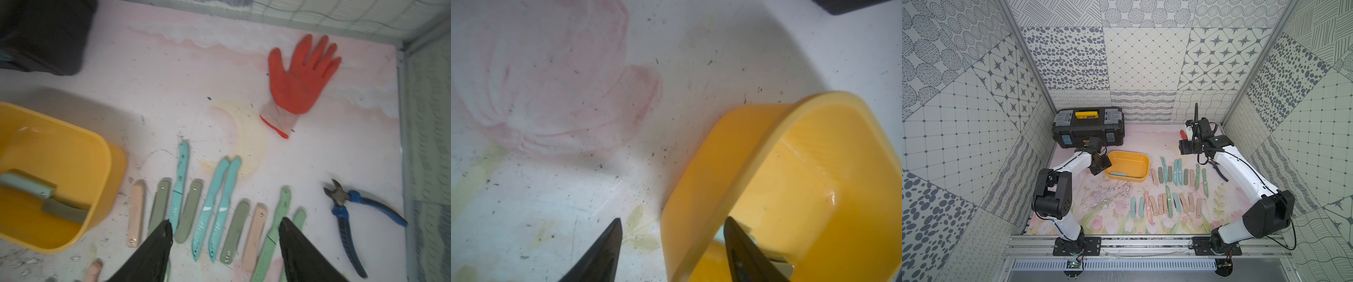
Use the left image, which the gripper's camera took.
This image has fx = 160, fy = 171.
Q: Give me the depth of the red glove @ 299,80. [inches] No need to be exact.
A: 13 inches
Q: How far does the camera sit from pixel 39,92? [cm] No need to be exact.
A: 32 centimeters
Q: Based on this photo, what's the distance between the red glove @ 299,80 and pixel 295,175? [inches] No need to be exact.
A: 7 inches
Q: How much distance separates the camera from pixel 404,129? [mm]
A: 325 millimeters
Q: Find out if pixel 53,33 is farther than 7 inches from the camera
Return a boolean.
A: true
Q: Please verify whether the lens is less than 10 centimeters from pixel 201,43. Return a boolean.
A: false
